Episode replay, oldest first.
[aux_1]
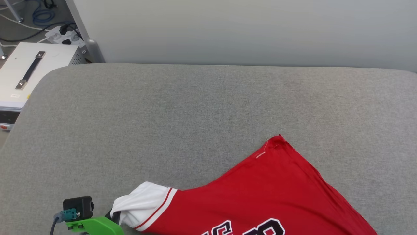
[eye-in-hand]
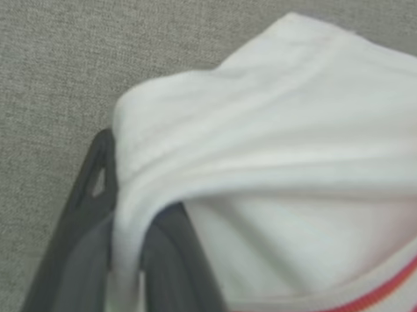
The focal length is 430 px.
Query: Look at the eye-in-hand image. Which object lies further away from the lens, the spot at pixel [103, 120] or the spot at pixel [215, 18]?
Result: The spot at pixel [215, 18], it's more distant.
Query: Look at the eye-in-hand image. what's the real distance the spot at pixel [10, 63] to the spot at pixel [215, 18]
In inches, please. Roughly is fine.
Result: I get 3 inches.
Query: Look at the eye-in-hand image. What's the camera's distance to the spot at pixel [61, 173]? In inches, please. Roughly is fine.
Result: I'd say 6 inches.
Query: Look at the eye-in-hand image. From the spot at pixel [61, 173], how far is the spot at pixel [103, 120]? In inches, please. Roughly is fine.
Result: The distance is about 1 inch.
